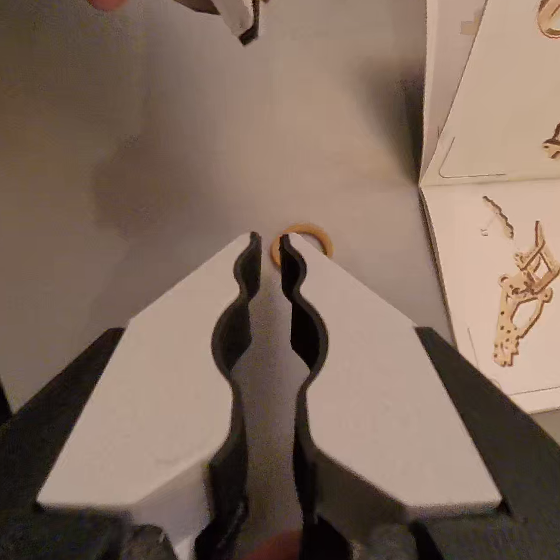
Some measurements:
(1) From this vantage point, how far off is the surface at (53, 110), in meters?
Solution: ~0.167 meters.
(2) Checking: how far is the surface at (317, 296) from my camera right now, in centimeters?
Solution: ~10.4 centimeters.
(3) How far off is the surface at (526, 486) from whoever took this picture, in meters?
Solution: ~0.066 meters.
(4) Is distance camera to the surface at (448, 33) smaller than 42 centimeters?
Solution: Yes.
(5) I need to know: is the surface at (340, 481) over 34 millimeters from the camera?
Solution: Yes.
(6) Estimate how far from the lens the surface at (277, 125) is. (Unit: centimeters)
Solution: ~18.2 centimeters.
